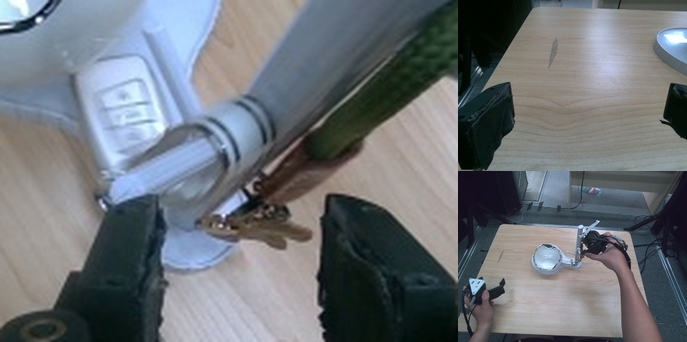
Which is at a greater distance from the camera, the green strap located at (410,67) or pixel (67,233)?
Answer: Pixel (67,233)
Pixel (349,95) or pixel (55,266), which one's closer?
Answer: Pixel (349,95)
depth of pixel (451,110) relative to pixel (103,3), how much more
Report lengths in inches.
Answer: 5.1 inches
Which lies at a shorter distance from the camera: pixel (344,98) or pixel (211,92)?
Answer: Pixel (344,98)
